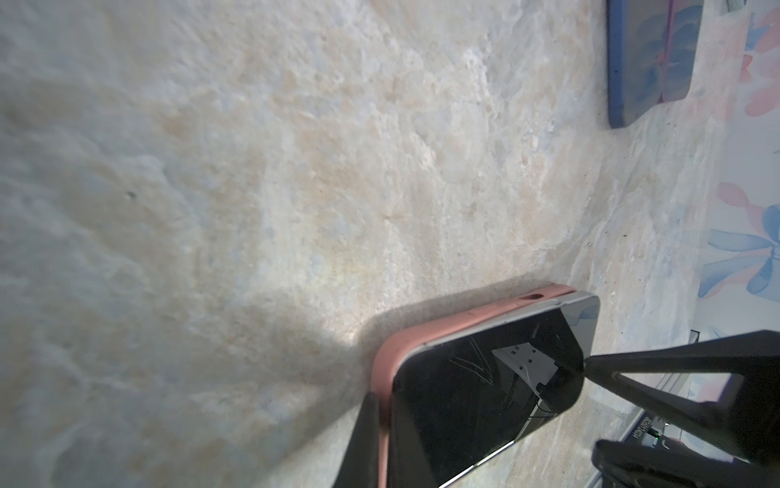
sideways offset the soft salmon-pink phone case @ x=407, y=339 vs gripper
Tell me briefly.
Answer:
Estimate: 0.010 metres right.
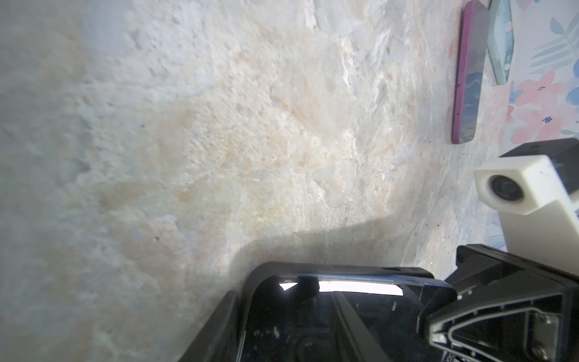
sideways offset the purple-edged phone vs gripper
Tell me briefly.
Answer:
Estimate: 0.215 metres right.
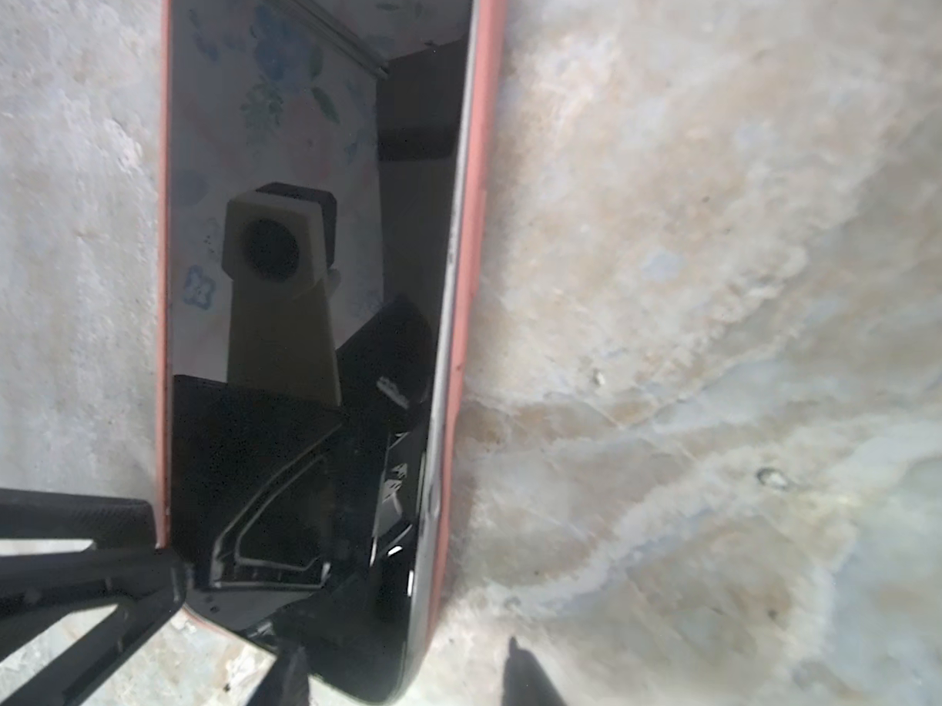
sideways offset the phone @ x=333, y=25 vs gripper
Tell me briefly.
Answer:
Estimate: 0.013 metres left.
